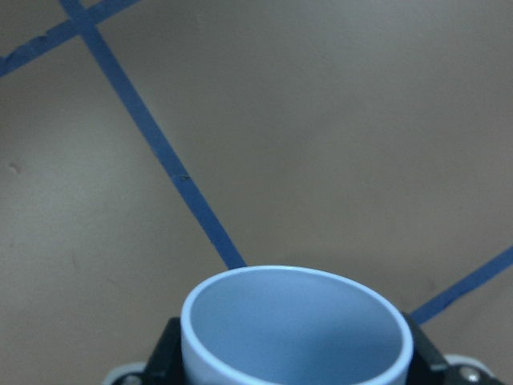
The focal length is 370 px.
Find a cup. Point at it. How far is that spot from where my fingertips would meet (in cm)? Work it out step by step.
Where the fingertips would meet: pixel (285, 327), depth: about 16.0 cm
Cup: pixel (262, 325), depth: about 16.2 cm
Forward = object depth - fingertip depth = 16.2 - 16.0 = 0.2 cm
Right of the fingertips: about -1.0 cm
Down from the fingertips: about -0.1 cm
Straight-line distance = sqrt(forward^2 + right^2 + down^2) = sqrt(0.2^2 + (-1.0)^2 + (-0.1)^2) = 1.0 cm
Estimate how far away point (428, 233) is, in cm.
22.2
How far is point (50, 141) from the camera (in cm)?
20.2
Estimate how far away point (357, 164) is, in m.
0.218
